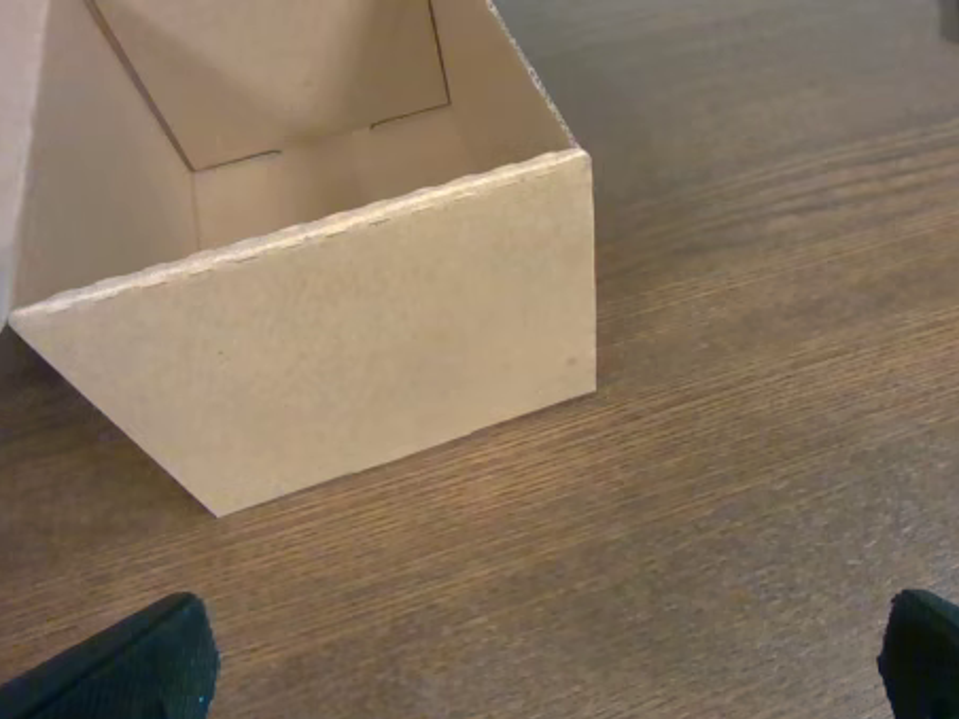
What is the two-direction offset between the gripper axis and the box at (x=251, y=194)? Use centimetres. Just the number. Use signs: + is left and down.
+14.0, -1.2
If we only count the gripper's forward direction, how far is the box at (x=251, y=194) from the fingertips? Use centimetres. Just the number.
24.9
